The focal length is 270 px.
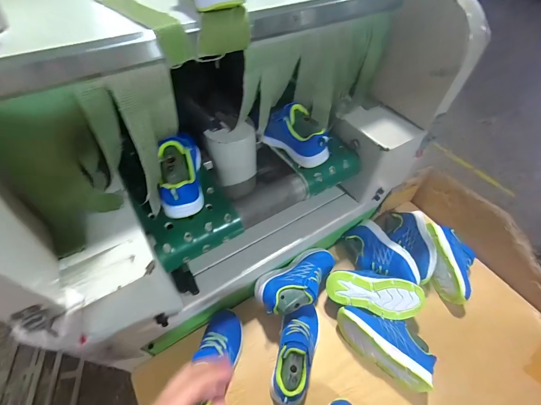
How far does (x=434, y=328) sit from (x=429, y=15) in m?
0.662

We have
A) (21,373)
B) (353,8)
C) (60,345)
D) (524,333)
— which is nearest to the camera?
(60,345)

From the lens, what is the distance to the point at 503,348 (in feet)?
1.849

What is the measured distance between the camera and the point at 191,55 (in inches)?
12.96

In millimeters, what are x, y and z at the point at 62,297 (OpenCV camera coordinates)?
(-237, 108, 308)

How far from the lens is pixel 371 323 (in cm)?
52.0

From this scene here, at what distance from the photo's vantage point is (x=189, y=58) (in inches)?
12.99

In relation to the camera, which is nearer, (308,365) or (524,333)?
(308,365)

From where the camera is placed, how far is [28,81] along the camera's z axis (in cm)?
26.2

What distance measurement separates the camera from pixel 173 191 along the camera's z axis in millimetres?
388

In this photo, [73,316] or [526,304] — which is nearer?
[73,316]

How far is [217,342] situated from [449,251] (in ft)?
1.746

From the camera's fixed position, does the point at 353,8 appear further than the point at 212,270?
No

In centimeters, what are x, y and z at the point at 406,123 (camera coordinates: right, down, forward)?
(27.0, -15.8, 54.0)

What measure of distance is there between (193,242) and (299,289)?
23.4 cm

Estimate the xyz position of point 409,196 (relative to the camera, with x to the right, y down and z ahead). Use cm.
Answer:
(40.3, -1.8, 78.7)

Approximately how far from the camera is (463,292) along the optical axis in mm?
571

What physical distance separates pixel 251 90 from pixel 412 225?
505 millimetres

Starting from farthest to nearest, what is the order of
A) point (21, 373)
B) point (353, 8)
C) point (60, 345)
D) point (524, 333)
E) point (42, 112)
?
point (21, 373)
point (524, 333)
point (353, 8)
point (60, 345)
point (42, 112)

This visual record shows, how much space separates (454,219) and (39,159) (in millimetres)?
844

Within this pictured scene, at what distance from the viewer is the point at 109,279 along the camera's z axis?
0.331m

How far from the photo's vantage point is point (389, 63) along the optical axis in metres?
0.517

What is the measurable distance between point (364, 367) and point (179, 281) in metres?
0.405
